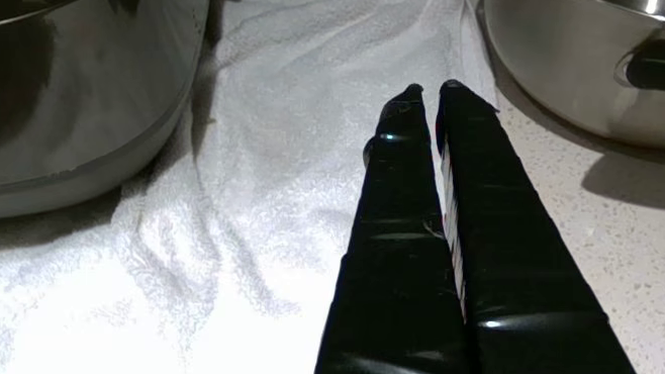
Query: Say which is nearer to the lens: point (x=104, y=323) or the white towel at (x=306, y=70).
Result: Point (x=104, y=323).
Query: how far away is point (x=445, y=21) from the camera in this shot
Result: Approximately 43.2 cm.
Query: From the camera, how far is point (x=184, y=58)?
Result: Approximately 35.0 cm.
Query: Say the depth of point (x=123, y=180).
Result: Approximately 34.7 cm.
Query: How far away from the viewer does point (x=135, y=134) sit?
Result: Approximately 32.4 cm.
